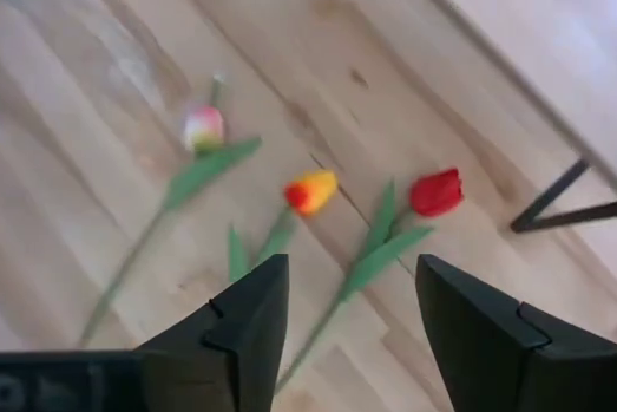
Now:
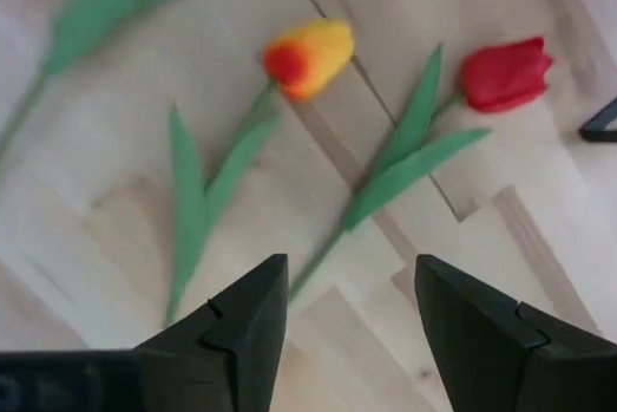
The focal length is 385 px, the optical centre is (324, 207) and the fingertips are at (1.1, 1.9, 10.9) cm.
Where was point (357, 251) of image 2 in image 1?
[352, 317]
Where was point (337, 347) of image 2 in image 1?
[342, 396]
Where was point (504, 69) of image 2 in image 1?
[433, 188]
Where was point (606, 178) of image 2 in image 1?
[542, 258]
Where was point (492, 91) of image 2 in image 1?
[428, 202]
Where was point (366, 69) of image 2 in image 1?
[350, 195]
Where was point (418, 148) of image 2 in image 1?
[386, 241]
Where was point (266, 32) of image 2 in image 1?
[286, 178]
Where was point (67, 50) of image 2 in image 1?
[178, 194]
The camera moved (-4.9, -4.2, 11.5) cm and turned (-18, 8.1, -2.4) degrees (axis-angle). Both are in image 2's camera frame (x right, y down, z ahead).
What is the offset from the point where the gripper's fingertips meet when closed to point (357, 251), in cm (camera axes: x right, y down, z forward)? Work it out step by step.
Match in image 1: (352, 317)
Lens distortion: small
Corrected for the turn = (352, 317) rotated by (18, -8.1, 2.4) degrees = (295, 193)
Disparity in x = 295 - 357 = -62 px
Pixels from centre = 295 - 324 = -29 px
Depth = (focal length · move right - pixels from centre · move ahead) / disparity = (385 · (-4.9) - (-29) · 11.5) / (-62) = (-1886.5 - (-333.5)) / (-62) = -1553 / (-62) = 25.0 cm
Right of the camera = (x - centre x) · depth / focal length = (357 - 324) · 25.0 / 385 = 2.1 cm
Down from the camera = (y - centre y) · depth / focal length = (251 - 207) · 25.0 / 385 = 2.9 cm
Offset = (right, down, depth) - fingertips = (2.1, 2.9, 25.0) - (1.1, 1.9, 10.9) = (1.0, 1.0, 14.1) cm
Between the fingers? no
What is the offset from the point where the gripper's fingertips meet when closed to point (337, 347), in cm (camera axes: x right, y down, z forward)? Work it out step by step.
Match in image 1: (342, 396)
Lens distortion: small
Corrected for the turn = (342, 396) rotated by (18, -8.1, 2.4) degrees = (283, 262)
Disparity in y = 262 - 347 = -85 px
Pixels from centre = 262 - 207 = 55 px
Depth = (focal length · move down - pixels from centre · move ahead) / disparity = (385 · (-4.2) - 55 · 11.5) / (-85) = (-1617 - 632.5) / (-85) = -2249.5 / (-85) = 26.5 cm
Right of the camera = (x - centre x) · depth / focal length = (337 - 324) · 26.5 / 385 = 0.9 cm
Down from the camera = (y - centre y) · depth / focal length = (347 - 207) · 26.5 / 385 = 9.6 cm
Offset = (right, down, depth) - fingertips = (0.9, 9.6, 26.5) - (1.1, 1.9, 10.9) = (-0.2, 7.7, 15.6) cm
Between the fingers? no
